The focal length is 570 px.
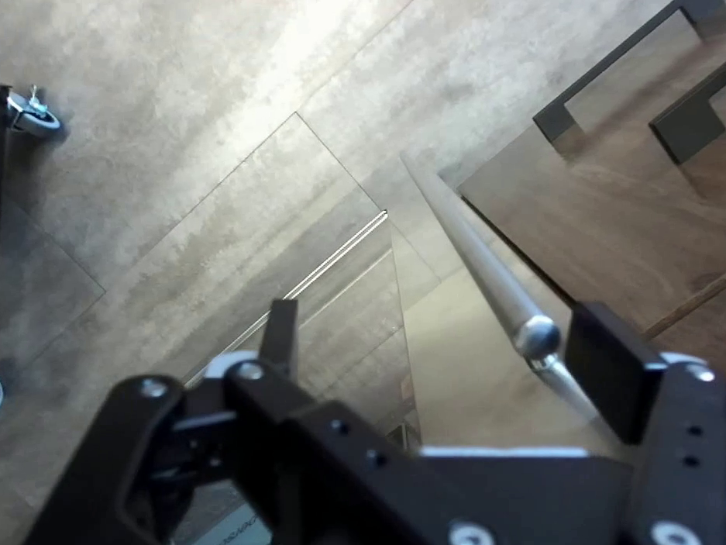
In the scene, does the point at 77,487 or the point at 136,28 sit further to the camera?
the point at 136,28

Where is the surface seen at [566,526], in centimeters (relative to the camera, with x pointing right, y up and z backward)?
(2.9, -3.6, -8.3)

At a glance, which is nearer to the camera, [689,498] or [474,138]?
[689,498]

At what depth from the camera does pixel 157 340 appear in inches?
38.95

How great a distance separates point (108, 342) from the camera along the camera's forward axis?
991 millimetres

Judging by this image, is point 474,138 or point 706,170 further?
point 474,138

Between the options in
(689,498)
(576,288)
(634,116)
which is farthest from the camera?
(634,116)

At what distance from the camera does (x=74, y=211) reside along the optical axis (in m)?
0.92

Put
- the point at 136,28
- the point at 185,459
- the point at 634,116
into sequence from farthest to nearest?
the point at 136,28 → the point at 634,116 → the point at 185,459

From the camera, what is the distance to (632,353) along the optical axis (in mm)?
132

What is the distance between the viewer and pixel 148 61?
0.86 m

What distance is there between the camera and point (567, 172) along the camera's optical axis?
0.54 meters

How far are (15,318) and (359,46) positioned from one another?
0.76 m

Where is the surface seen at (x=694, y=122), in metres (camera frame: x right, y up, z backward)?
(0.210, 0.095, -0.376)

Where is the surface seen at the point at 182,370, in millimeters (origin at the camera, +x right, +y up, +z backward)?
(-326, -177, -1005)

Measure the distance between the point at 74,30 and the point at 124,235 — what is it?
0.32 metres

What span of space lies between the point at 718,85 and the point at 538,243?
0.15 metres

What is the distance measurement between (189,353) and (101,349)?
16.2 cm

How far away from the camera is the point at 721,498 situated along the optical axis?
7.8 centimetres

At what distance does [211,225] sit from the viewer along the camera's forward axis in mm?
930

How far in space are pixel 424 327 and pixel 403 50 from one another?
643 mm

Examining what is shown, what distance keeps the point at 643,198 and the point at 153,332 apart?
32.79 inches

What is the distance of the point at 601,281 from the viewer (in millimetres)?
334
